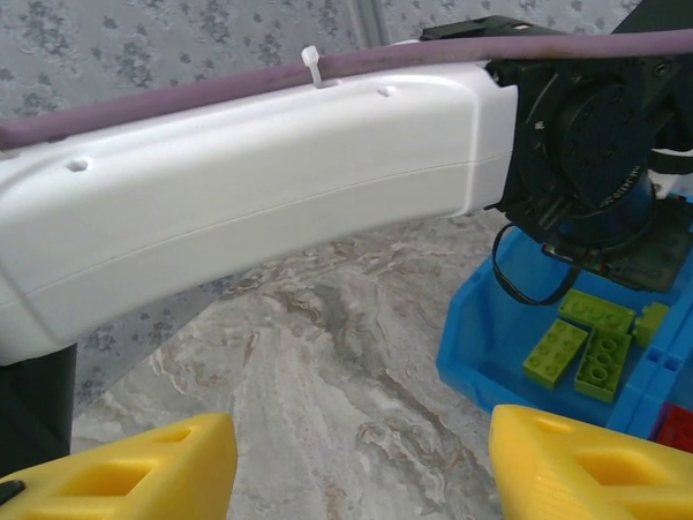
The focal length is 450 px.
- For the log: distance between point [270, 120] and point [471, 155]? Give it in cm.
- 7.1 cm
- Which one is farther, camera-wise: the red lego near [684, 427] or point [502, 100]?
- The red lego near [684, 427]
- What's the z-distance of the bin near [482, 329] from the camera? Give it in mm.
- 420 mm
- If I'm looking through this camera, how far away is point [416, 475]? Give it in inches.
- 15.6 in
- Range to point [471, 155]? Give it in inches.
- 6.2 in
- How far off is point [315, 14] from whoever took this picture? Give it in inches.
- 25.3 in
